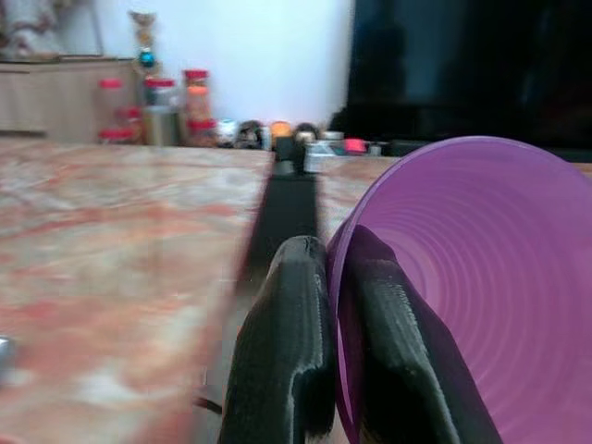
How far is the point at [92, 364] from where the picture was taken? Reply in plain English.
The depth of the point at [92, 364] is 11.1 in.
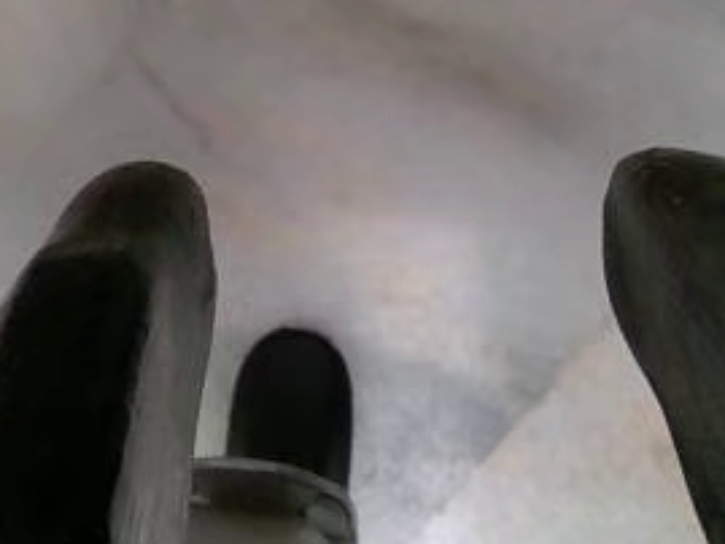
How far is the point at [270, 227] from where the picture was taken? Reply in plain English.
The depth of the point at [270, 227] is 25.8 in.
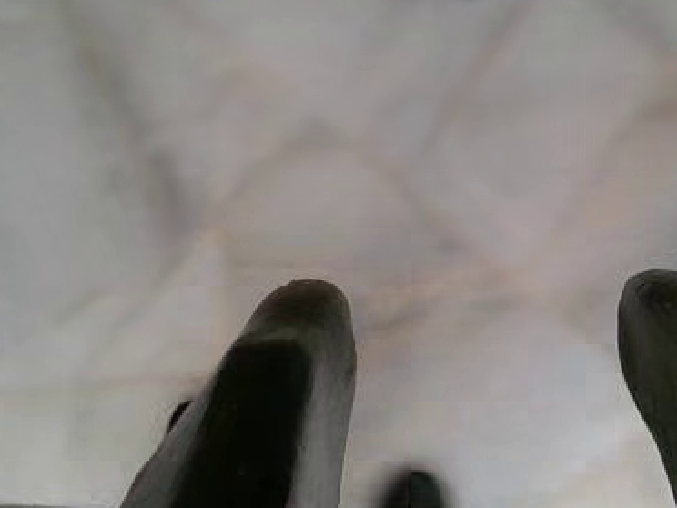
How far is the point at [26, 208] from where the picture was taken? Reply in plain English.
The depth of the point at [26, 208] is 31.8 in.
